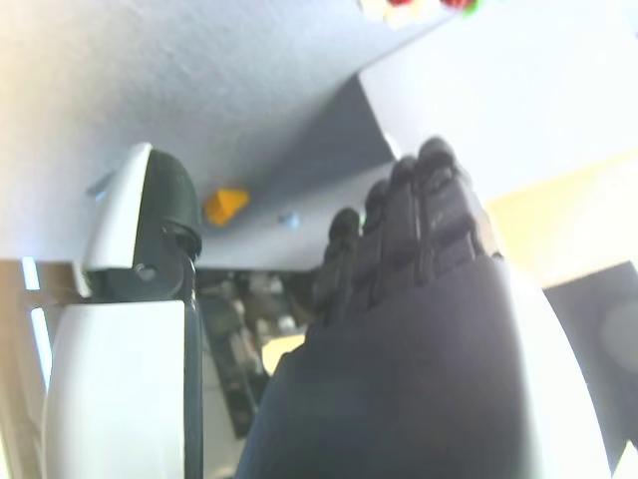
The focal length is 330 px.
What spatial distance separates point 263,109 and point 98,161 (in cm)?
11.5

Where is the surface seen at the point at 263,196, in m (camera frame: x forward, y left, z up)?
(0.353, 0.084, 0.063)

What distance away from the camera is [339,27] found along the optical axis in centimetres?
18.3

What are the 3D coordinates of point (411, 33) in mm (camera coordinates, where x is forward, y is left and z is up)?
(205, -44, 139)

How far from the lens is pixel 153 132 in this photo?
0.21 meters

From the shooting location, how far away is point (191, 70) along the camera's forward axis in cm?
17.6

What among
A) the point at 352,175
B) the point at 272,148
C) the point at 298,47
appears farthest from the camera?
the point at 352,175

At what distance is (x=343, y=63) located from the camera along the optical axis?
210 mm

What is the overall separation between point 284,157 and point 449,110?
15.0 centimetres

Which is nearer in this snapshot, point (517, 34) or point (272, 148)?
point (517, 34)

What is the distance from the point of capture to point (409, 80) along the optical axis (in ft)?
0.68

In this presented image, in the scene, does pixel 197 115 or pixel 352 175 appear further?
pixel 352 175

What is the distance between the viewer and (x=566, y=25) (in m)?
0.18

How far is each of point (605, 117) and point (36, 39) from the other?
0.27m

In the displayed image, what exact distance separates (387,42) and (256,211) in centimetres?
23.6

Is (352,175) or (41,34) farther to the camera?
(352,175)

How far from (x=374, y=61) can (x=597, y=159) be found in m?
0.14

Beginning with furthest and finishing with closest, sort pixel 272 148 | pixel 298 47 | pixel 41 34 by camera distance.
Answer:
pixel 272 148, pixel 298 47, pixel 41 34

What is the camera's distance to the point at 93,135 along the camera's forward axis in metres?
0.19

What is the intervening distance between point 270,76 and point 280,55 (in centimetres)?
1.6

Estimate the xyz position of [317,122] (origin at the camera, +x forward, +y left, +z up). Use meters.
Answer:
(0.260, 0.019, 0.105)

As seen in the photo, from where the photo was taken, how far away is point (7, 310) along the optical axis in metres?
0.45

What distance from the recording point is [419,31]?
205 millimetres
